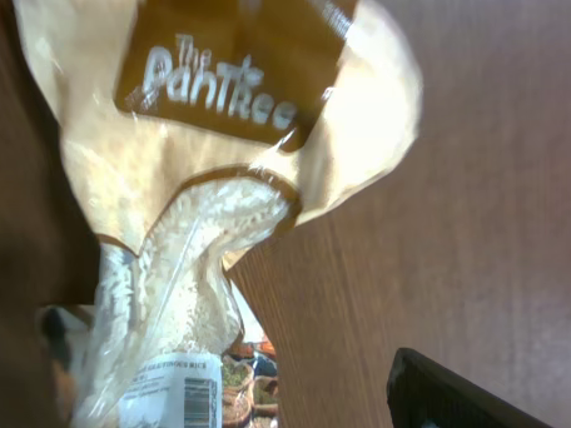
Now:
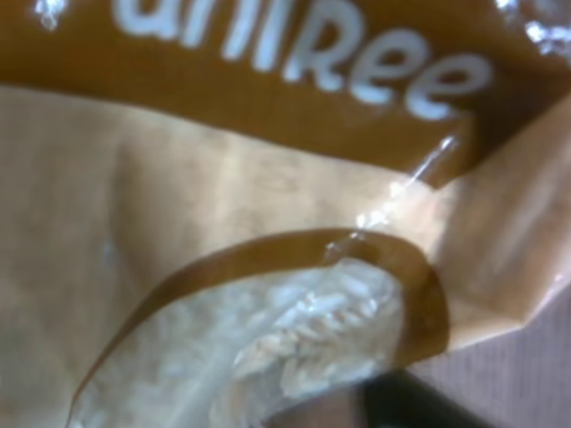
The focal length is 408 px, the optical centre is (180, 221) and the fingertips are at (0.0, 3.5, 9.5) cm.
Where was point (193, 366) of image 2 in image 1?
[192, 224]
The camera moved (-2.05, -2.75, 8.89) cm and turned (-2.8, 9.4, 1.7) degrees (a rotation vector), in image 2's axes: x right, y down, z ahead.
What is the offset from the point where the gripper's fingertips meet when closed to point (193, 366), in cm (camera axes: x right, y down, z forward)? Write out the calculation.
Same point in image 1: (192, 224)
Lens distortion: small
With the camera's turn undone = (192, 224) rotated by (2.8, -9.4, -1.7) degrees = (124, 205)
Disparity in y = 205 − 366 = -161 px
Pixels from centre = 205 − 221 = -16 px
Depth = (focal length × move down − pixels from centre × move ahead) / disparity = (408 × (-2.75) − (-16) × 8.89) / (-161) = (-1122 − (-142.24)) / (-161) = -979.76 / (-161) = 6.1 cm
Right of the camera = (x − centre x) × depth / focal length = (193 − 180) × 6.1 / 408 = 0.2 cm
Down from the camera = (y − centre y) × depth / focal length = (366 − 221) × 6.1 / 408 = 2.2 cm
From the fingertips = (right, down, depth) − fingertips = (0.2, 2.2, 6.1) − (0.0, 3.5, 9.5) = (0.2, -1.3, -3.4) cm
Between the fingers? no
